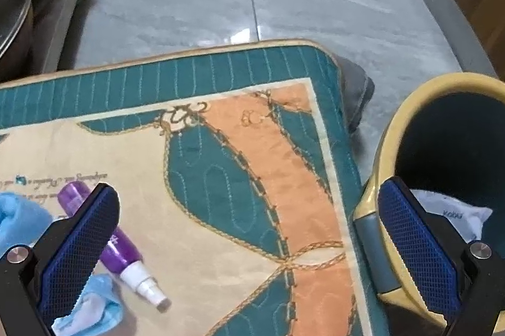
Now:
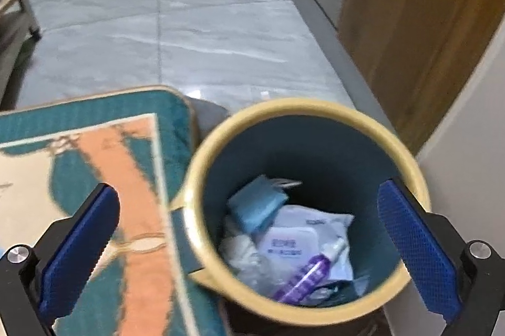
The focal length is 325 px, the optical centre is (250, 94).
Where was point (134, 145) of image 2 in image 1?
[288, 121]
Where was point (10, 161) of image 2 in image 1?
[101, 142]
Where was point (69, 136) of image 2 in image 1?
[189, 106]
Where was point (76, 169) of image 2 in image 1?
[206, 154]
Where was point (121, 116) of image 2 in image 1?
[262, 80]
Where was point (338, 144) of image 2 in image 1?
[495, 126]
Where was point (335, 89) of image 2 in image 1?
[442, 49]
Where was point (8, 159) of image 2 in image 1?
[98, 138]
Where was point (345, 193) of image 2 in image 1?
[483, 175]
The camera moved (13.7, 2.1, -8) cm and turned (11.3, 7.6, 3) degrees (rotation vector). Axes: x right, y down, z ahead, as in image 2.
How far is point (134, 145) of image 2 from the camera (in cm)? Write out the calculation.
In image 1: (288, 121)
Lens distortion: too large to triangulate
Depth ~ 36.6 cm
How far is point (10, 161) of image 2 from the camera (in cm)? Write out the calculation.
In image 1: (101, 142)
Lens distortion: too large to triangulate
Depth ~ 33.4 cm
